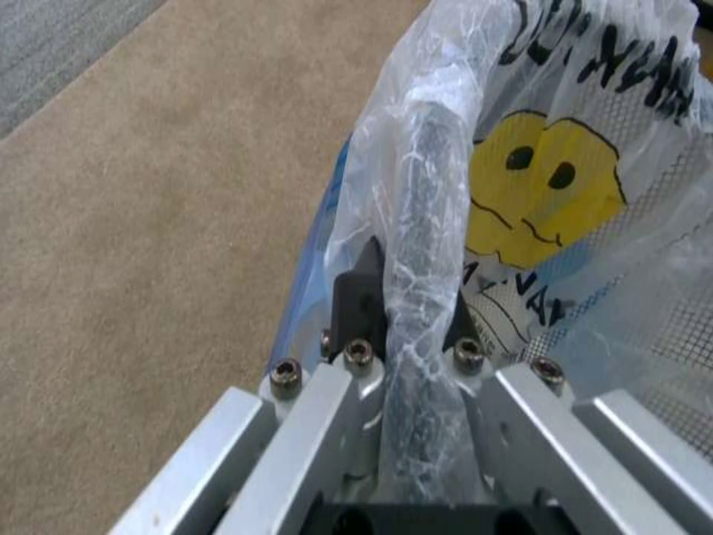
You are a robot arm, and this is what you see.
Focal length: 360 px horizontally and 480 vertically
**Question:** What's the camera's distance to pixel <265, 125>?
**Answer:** ~24.0 in

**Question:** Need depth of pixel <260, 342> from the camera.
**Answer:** ~17.5 in

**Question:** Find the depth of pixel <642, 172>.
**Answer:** ~6.7 in

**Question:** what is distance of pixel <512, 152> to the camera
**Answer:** ~7.1 in

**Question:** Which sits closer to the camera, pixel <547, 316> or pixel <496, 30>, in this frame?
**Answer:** pixel <496, 30>

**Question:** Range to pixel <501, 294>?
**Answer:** ~9.8 in

